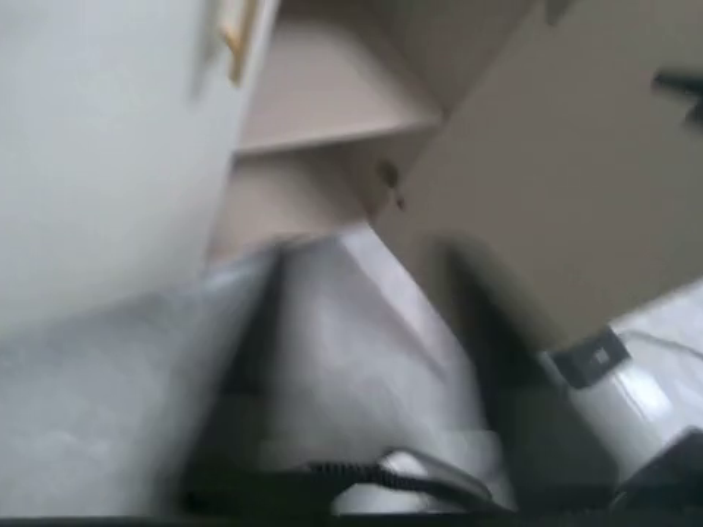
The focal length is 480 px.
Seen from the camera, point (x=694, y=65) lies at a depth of 52.3 cm.
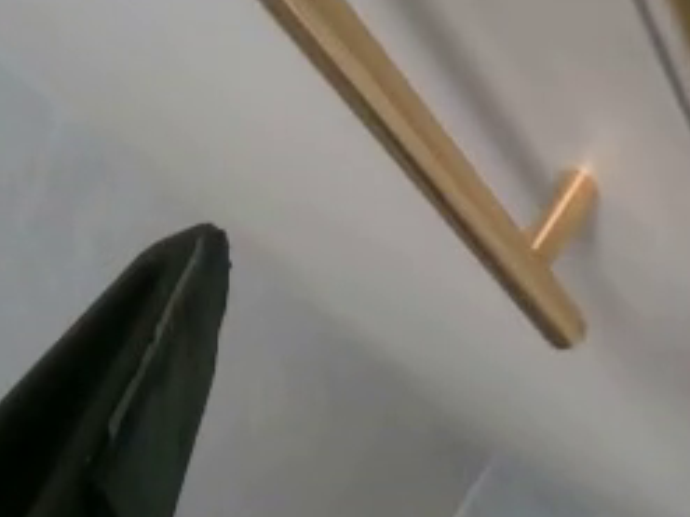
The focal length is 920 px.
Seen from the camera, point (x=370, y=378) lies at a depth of 76.0 cm.
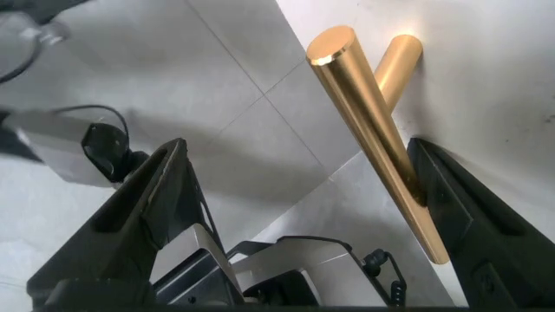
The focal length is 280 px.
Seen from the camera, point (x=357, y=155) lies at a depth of 92.4 cm.
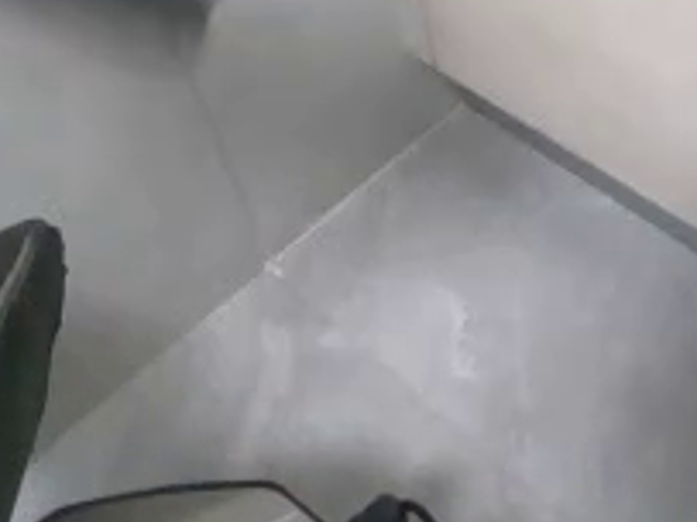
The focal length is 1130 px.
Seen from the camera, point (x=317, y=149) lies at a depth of 108.9 cm.
